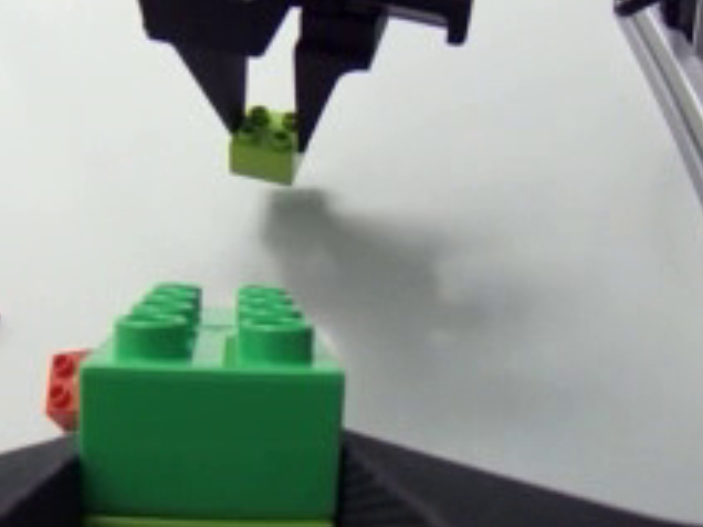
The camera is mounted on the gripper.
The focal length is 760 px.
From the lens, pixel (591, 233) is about 34.3 cm away.
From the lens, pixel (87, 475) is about 8.4 cm away.
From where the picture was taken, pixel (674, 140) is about 36.6 cm away.
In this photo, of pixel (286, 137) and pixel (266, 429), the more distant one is pixel (286, 137).
